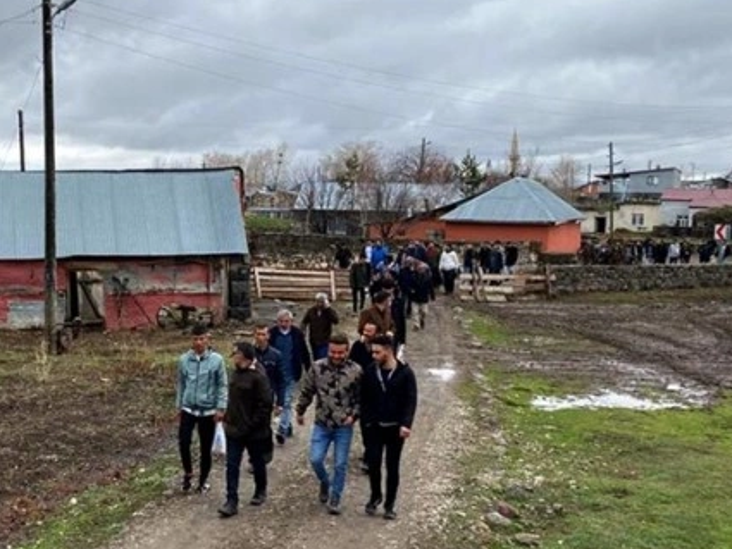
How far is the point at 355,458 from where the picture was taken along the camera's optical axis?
460 inches

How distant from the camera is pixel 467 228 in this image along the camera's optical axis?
154ft

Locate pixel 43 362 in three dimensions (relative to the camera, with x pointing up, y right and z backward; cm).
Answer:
(-169, -616, -1925)

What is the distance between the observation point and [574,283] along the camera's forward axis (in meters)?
36.6

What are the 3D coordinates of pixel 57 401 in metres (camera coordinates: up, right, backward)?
(-2.02, -4.88, -15.99)

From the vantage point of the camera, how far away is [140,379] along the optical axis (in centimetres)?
1799

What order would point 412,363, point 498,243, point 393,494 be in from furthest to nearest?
point 498,243 → point 412,363 → point 393,494

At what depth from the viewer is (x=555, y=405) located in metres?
16.6

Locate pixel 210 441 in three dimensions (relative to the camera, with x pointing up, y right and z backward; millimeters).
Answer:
(-1659, -1540, -10132)

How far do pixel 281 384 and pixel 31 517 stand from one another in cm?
304

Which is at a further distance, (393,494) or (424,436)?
(424,436)

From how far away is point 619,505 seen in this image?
11.0 metres

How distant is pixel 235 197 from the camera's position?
2950 cm

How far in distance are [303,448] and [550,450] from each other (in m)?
3.33

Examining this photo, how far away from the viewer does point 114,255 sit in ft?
88.4

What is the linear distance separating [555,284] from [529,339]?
11.5 m

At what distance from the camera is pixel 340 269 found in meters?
36.0

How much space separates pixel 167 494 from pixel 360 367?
8.22 ft

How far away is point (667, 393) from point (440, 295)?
16.7 metres

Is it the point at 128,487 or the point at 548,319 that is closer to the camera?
the point at 128,487

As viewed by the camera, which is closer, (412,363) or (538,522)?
(538,522)

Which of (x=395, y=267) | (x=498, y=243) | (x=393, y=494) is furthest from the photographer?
(x=498, y=243)

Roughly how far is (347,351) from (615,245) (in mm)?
36353
